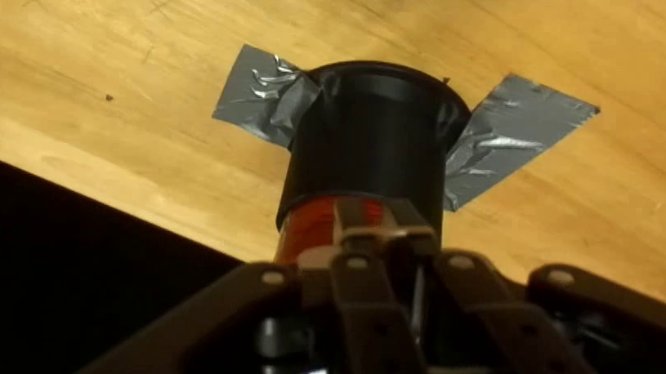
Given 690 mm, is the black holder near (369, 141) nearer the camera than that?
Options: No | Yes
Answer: Yes
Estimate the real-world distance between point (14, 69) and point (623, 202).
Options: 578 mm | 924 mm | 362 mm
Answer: 362 mm
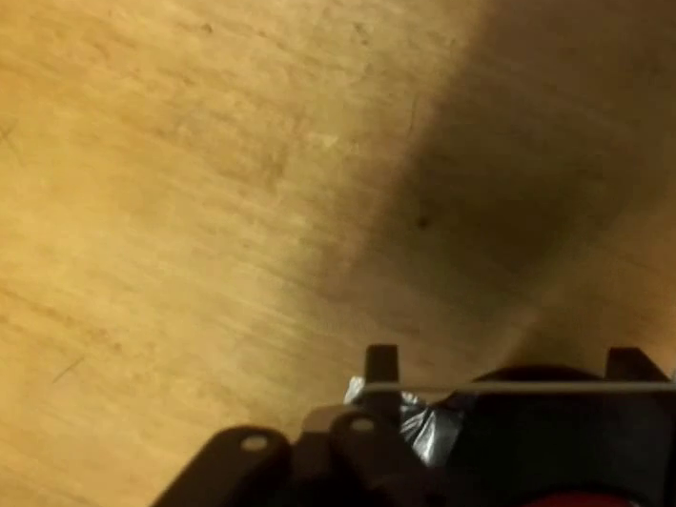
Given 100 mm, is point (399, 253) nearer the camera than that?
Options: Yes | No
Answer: No
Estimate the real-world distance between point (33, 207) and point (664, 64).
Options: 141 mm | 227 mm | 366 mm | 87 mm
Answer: 227 mm
